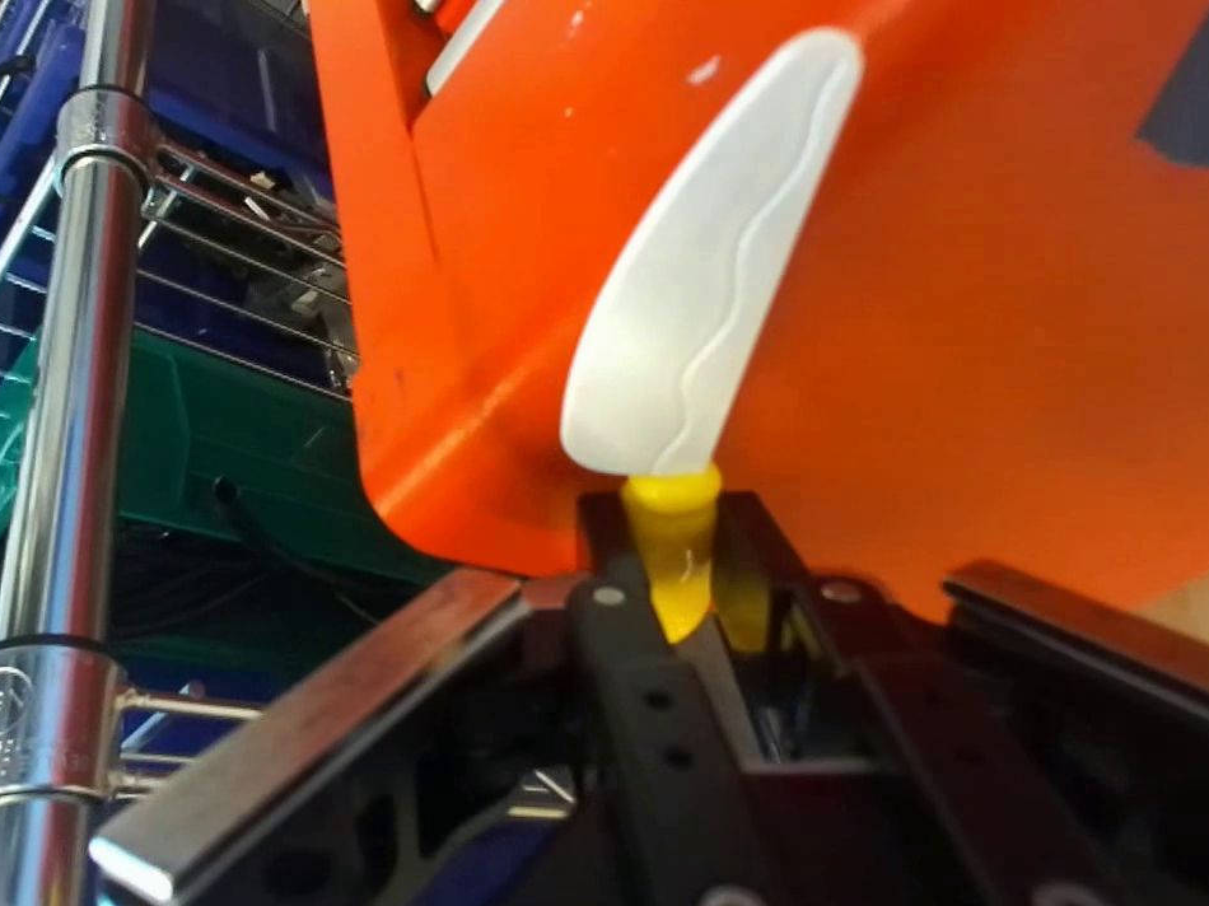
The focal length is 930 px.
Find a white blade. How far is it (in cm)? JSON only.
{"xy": [713, 280], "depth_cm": 13.2}
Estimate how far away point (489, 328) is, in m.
0.162
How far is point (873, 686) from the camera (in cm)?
9.9
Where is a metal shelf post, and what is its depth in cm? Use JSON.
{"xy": [71, 420], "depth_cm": 25.3}
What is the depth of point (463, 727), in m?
0.116
